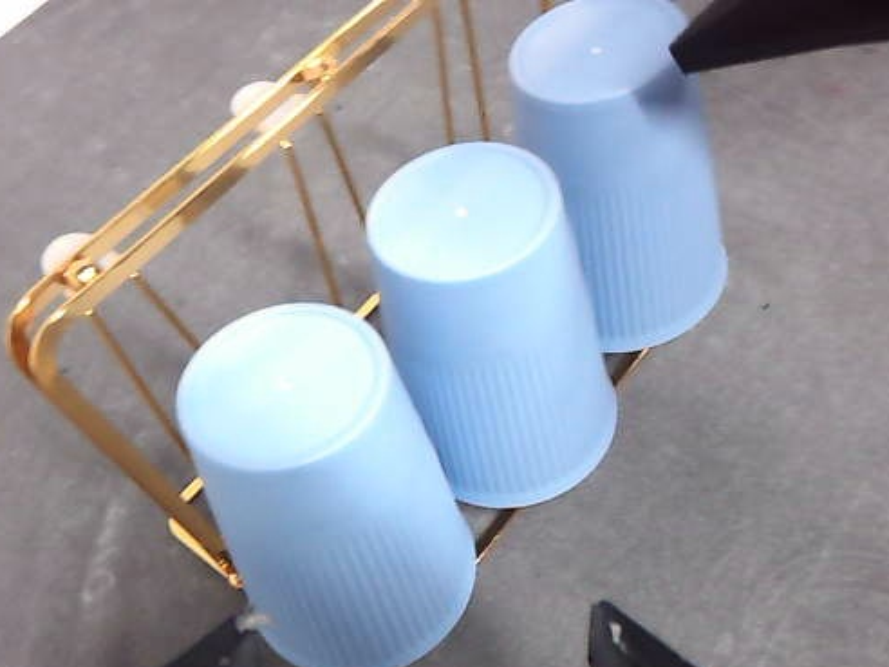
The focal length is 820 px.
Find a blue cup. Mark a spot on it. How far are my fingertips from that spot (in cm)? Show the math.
Where the fingertips would meet: pixel (430, 632), depth: about 12.3 cm
Blue cup: pixel (335, 510), depth: about 21.1 cm
Forward = object depth - fingertip depth = 21.1 - 12.3 = 8.8 cm
Right of the fingertips: about -2.4 cm
Down from the fingertips: about -1.0 cm
Straight-line distance = sqrt(forward^2 + right^2 + down^2) = sqrt(8.8^2 + (-2.4)^2 + (-1.0)^2) = 9.2 cm
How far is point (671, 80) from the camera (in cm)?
23.9
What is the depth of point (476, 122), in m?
0.474
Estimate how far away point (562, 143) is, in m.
0.251
